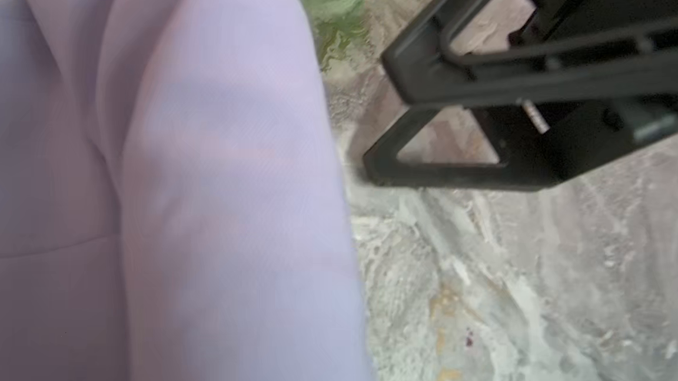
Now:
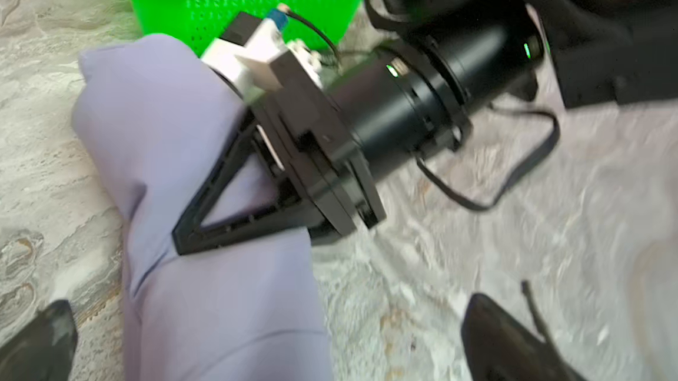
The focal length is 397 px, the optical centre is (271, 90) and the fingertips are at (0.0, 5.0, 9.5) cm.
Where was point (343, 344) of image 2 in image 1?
[384, 331]
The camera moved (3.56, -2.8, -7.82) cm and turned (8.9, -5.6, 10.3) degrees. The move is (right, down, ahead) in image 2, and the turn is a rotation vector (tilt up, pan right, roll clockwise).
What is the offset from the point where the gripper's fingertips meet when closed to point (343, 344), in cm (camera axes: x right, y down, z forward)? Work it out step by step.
Match in image 1: (384, 331)
Lens distortion: small
With the camera's turn undone = (384, 331) rotated by (-8.9, 5.6, -10.3) degrees = (498, 404)
Shift in x = 498 - 343 = 155 px
Pixels from centre = 498 - 271 = 227 px
Depth = (focal length * move right - pixels from centre * move ahead) / shift = (397 * 3.56 - 227 * (-7.82)) / 155 = (1413.32 - (-1775.14)) / 155 = 3188.46 / 155 = 20.6 cm
Right of the camera ≈ 3.7 cm
Down from the camera ≈ 12.4 cm
Offset = (right, down, depth) - fingertips = (3.7, 12.4, 20.6) - (0.0, 5.0, 9.5) = (3.7, 7.4, 11.1) cm
Between the fingers? no
